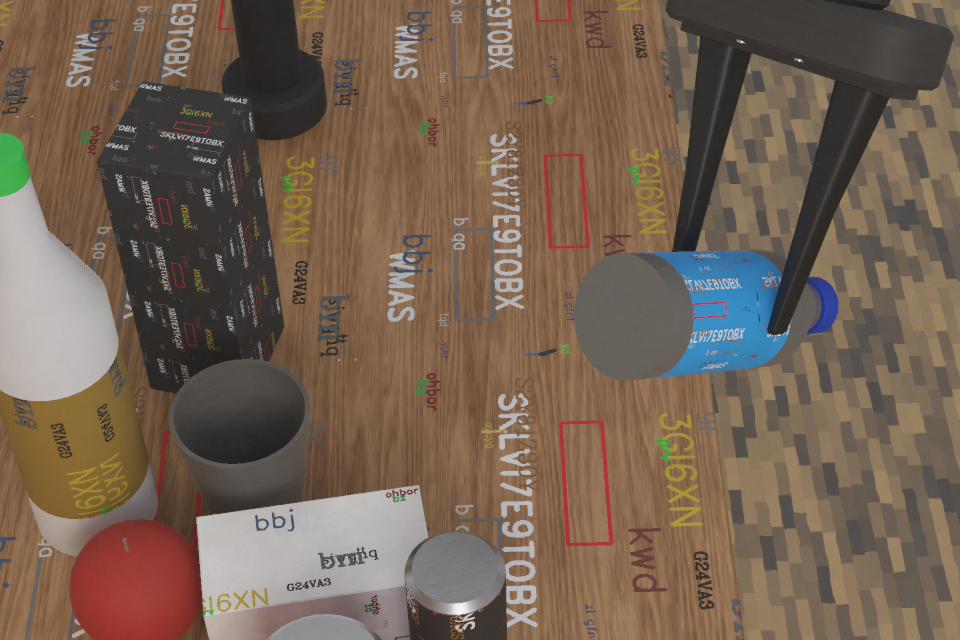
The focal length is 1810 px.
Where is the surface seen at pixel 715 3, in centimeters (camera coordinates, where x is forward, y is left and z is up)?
(85.5, -11.1, 14.9)

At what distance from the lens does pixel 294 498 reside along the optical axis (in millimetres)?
1108

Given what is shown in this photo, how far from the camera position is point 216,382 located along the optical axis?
3.626 ft

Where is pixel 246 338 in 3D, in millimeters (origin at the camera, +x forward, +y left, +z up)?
(1161, 150, -12)

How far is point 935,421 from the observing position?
2.10 m

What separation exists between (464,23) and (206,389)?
0.48m

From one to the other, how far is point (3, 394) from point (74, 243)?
306mm

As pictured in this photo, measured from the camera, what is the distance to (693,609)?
1081mm

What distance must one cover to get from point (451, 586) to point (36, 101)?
0.65 metres

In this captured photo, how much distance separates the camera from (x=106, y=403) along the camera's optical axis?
1.03 metres

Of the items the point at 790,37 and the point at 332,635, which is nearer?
the point at 790,37

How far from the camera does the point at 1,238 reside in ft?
3.09

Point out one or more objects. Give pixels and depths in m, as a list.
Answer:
- bottle [691,313]: 0.826 m
- box [192,231]: 1.079 m

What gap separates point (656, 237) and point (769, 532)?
2.569ft

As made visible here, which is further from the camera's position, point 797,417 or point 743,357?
point 797,417

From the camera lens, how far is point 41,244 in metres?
0.96

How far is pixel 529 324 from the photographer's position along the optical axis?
1.24 m

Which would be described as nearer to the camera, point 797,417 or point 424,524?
point 424,524
